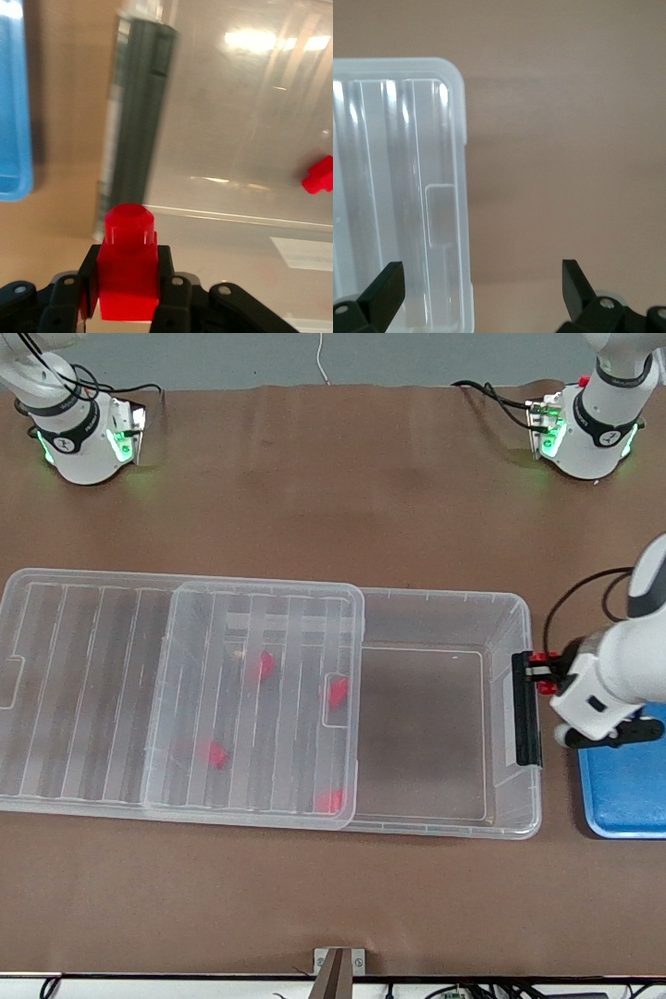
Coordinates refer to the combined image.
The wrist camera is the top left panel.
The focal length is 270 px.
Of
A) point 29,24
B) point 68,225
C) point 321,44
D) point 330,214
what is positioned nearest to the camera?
point 29,24

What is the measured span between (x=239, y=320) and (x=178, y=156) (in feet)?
0.979

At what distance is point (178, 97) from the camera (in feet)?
1.143

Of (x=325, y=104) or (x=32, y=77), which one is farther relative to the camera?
(x=325, y=104)

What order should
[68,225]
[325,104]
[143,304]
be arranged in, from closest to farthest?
1. [143,304]
2. [325,104]
3. [68,225]

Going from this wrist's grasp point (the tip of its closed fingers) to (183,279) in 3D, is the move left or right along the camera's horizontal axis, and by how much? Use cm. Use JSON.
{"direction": "right", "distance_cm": 3.0}

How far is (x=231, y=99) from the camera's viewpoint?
1.175ft

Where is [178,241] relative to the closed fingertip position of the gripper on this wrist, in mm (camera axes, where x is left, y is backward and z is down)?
(-42, -289, 62)

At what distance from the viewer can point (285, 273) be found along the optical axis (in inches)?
20.47

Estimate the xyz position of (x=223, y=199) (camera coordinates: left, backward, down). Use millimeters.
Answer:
(-89, -428, 52)

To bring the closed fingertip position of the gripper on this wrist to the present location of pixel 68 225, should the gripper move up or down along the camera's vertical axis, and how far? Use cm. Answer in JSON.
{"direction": "down", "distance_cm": 3.1}

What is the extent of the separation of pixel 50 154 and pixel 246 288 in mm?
438

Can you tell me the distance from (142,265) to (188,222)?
31.9cm

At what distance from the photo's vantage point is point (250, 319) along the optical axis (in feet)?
0.307

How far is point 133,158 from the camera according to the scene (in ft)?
0.645

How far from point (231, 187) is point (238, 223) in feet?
0.239

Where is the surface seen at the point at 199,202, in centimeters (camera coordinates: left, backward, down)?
(-5.1, -42.5, 5.7)

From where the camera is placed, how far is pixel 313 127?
39.0cm

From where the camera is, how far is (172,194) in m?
0.413

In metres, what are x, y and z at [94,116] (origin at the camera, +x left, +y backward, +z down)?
(0.095, -0.349, -0.065)

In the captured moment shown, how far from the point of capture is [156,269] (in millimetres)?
127

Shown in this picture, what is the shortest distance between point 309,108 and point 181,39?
0.197 metres

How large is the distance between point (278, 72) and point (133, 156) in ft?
0.829

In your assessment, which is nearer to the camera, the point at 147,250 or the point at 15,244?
the point at 147,250

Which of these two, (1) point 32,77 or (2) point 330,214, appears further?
(2) point 330,214

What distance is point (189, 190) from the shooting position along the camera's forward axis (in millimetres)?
413

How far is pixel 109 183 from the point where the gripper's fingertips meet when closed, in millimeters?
72
